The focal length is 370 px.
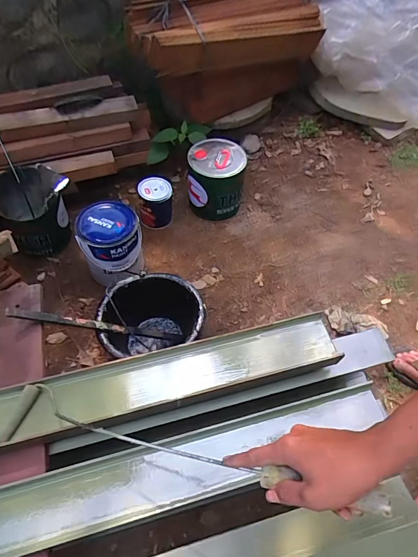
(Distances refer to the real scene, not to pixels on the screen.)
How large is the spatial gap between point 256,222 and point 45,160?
0.717 metres

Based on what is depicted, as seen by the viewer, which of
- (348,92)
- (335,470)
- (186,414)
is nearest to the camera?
(335,470)

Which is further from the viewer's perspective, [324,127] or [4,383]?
[324,127]

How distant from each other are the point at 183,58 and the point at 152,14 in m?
0.180

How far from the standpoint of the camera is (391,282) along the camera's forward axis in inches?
45.36

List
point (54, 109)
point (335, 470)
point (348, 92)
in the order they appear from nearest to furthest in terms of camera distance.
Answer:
1. point (335, 470)
2. point (54, 109)
3. point (348, 92)

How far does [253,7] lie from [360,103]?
1.992ft

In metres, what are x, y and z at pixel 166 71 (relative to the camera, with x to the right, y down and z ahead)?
(-0.130, -0.632, 1.124)

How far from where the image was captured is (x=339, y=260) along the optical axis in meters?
1.182

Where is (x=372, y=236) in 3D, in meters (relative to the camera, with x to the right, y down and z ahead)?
(0.561, -0.145, 1.264)

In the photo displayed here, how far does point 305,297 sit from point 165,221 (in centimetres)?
51.8

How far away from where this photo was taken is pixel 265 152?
1.469 metres

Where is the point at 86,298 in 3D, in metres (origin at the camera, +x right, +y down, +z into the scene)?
(-0.356, 0.057, 1.069)

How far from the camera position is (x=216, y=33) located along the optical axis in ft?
3.533

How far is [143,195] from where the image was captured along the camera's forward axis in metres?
1.152

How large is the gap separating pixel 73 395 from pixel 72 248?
60.4 cm

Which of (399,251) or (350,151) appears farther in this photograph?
(350,151)

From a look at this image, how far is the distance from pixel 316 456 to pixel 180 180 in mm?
1186

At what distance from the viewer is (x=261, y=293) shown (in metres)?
1.118

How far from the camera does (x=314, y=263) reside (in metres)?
1.184

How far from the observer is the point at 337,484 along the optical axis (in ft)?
1.176

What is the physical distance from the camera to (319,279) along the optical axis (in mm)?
1146

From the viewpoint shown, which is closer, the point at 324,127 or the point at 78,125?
the point at 78,125
